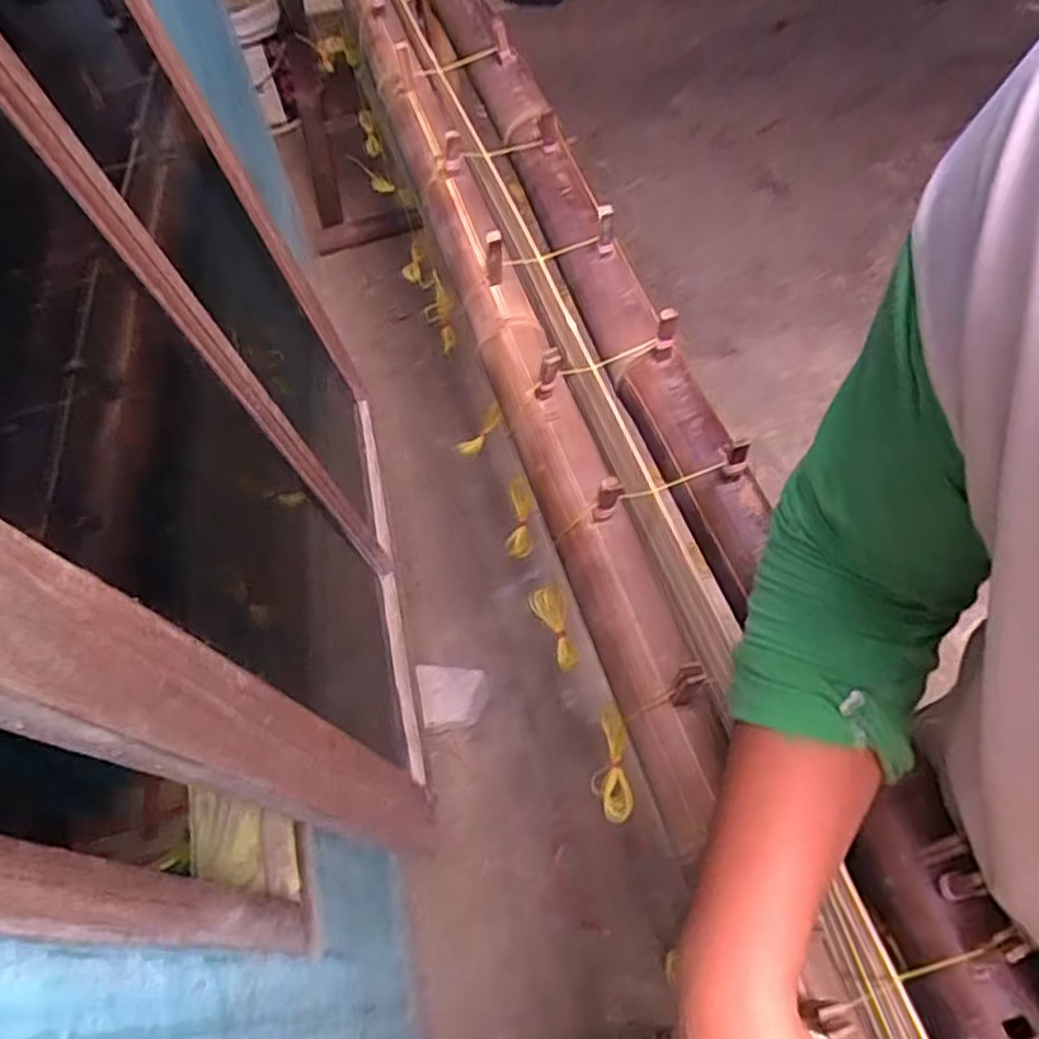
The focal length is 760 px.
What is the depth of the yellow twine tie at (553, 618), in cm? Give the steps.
Opposite edges: (536, 588), (575, 666)
Physical size ≈ 9.2 cm
Size in the image = sqrt((575 - 536)^2 + (666 - 588)^2) = 87 px
Distance = focal length * physical size / size in the image = 760 * 9.2 / 87 = 80.4 cm
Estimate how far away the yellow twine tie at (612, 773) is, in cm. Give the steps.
Opposite edges: (606, 708), (619, 824)
Physical size ≈ 10.0 cm
Size in the image = sqrt((619 - 606)^2 + (824 - 708)^2) = 117 px
Distance = focal length * physical size / size in the image = 760 * 10.0 / 117 = 65.0 cm
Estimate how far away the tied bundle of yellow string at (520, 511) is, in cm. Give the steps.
Opposite edges: (521, 476), (518, 559)
Physical size ≈ 9.2 cm
Size in the image = sqrt((521 - 518)^2 + (559 - 476)^2) = 83 px
Distance = focal length * physical size / size in the image = 760 * 9.2 / 83 = 84.2 cm
